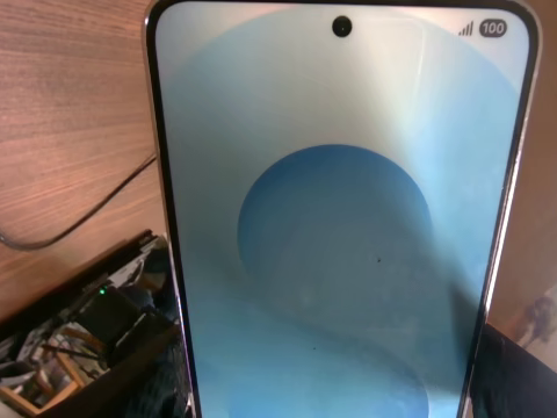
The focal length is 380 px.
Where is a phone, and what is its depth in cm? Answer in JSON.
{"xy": [341, 106], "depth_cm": 7.2}
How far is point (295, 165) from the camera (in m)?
0.08
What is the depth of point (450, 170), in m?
0.08
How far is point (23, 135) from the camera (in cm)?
24.1
